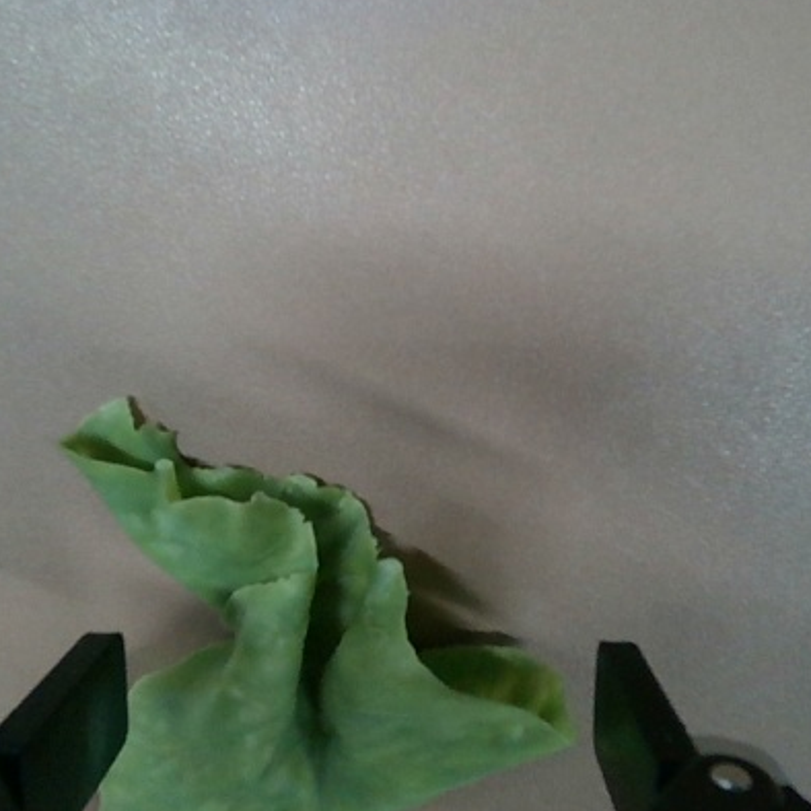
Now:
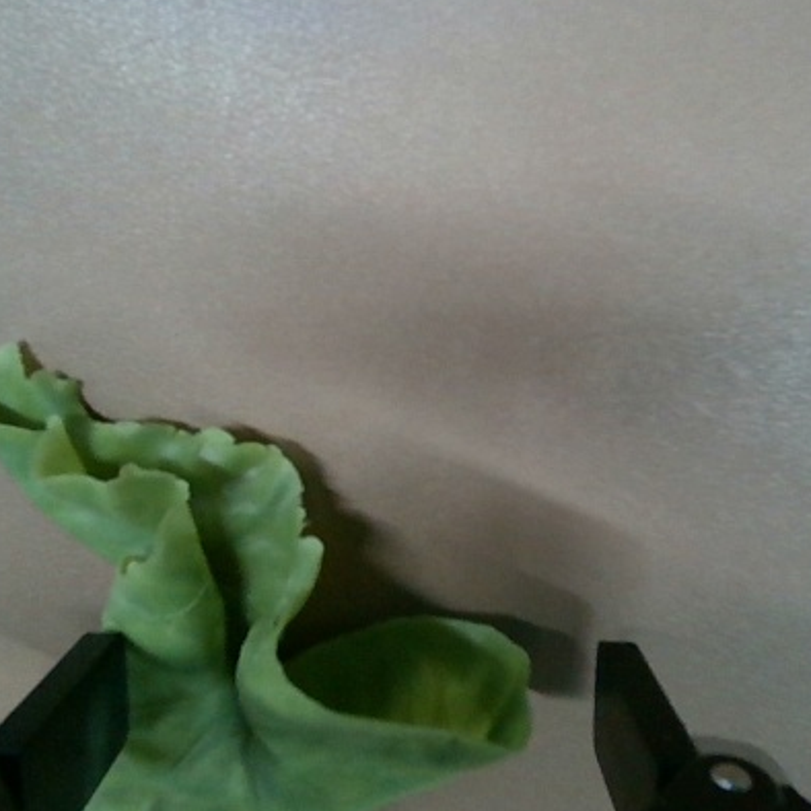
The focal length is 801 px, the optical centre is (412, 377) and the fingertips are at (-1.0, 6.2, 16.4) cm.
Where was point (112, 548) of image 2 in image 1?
[193, 576]
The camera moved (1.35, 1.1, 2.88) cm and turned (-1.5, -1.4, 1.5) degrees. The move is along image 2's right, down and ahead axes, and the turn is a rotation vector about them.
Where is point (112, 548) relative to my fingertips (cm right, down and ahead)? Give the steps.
Same point in image 1: (193, 576)
Lens distortion: small
With the camera's turn undone = (193, 576) rotated by (1.5, 1.4, -1.5) degrees = (220, 558)
Shift in x = 220 - 112 = 108 px
Pixels from centre = 220 - 412 = -192 px
Depth = (focal length * move right - pixels from centre * move ahead) / shift = (801 * 1.35 - (-192) * 2.88) / 108 = (1081.35 - (-552.96)) / 108 = 1634.31 / 108 = 15.1 cm
Right of the camera = (x - centre x) * depth / focal length = (112 - 412) * 15.1 / 801 = -5.7 cm
Down from the camera = (y - centre y) * depth / focal length = (548 - 377) * 15.1 / 801 = 3.2 cm
Offset = (right, down, depth) - fingertips = (-5.7, 3.2, 15.1) - (-1.0, 6.2, 16.4) = (-4.7, -3.0, -1.3) cm
Between the fingers? no
